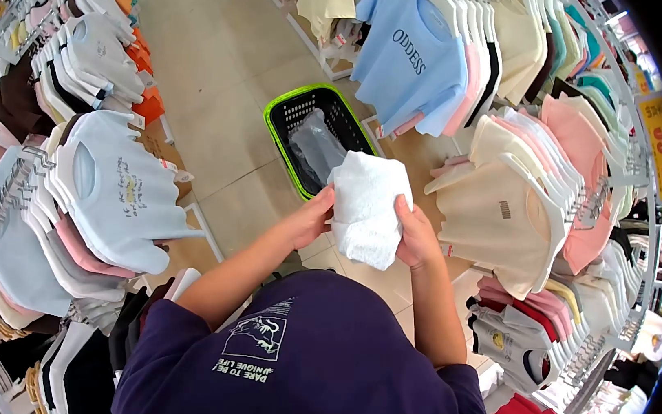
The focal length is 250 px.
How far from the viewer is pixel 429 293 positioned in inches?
15.00

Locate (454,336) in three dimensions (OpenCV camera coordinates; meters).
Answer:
(0.227, 0.222, 0.360)

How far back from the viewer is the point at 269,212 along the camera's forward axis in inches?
54.95

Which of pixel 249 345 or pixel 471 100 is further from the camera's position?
pixel 471 100

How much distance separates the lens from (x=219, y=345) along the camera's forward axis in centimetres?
21.4

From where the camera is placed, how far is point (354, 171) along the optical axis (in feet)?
1.31

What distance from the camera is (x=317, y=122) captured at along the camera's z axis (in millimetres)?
1203

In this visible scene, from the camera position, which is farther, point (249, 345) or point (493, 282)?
point (493, 282)

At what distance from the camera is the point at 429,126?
0.64 meters

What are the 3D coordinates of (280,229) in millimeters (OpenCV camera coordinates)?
(-84, 37, 405)

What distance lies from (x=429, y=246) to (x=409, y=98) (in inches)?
20.49

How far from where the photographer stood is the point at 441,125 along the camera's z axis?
62.2cm

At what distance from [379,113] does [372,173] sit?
2.144ft

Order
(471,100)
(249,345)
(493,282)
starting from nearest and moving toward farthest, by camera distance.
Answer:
(249,345), (471,100), (493,282)

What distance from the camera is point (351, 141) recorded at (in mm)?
1166

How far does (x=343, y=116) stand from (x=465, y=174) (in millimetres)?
620

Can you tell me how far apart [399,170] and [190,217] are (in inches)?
48.94

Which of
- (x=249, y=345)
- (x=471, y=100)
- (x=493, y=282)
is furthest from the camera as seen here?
(x=493, y=282)

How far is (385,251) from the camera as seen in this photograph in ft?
1.27

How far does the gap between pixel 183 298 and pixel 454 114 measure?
733 mm

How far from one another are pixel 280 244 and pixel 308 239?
6.8 cm

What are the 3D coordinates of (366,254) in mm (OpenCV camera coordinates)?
(58, 76, 401)
